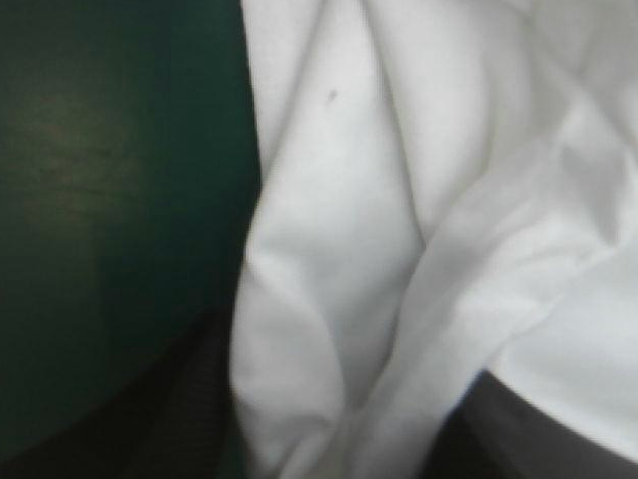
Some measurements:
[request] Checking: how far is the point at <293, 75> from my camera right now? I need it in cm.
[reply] 10.4 cm
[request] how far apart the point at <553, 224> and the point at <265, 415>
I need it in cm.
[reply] 7.4 cm
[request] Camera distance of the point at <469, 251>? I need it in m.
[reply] 0.112 m
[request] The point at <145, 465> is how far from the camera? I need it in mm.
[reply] 65 mm
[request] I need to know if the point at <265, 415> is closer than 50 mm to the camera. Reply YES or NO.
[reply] NO
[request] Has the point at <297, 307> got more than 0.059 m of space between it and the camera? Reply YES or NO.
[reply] YES
